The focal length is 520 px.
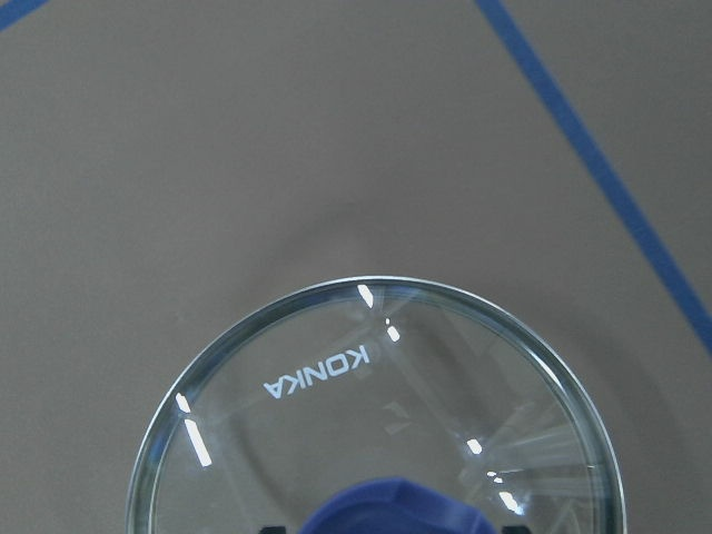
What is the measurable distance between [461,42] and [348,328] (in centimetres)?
14.3

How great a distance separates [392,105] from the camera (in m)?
0.240

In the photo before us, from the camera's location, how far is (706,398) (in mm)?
239

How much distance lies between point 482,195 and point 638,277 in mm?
82

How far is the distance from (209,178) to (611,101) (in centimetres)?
19.1

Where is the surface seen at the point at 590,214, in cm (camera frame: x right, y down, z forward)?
(10.9, -2.6, 24.0)

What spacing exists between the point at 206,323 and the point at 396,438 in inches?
4.01

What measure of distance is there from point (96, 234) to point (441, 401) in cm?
17.6

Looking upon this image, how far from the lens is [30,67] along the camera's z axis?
9.44 inches

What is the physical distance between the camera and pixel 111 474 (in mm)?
238

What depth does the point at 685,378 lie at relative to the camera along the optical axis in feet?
0.784

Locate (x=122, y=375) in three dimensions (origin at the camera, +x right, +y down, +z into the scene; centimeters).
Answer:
(-10.8, 4.9, 23.9)

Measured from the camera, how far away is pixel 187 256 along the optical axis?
239 mm

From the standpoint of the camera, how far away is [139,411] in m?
0.239

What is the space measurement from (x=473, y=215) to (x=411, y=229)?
0.030m

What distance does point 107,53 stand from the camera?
0.240 m

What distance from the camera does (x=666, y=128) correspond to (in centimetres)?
24.1

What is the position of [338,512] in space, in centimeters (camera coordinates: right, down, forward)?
(-0.6, 7.9, 16.8)
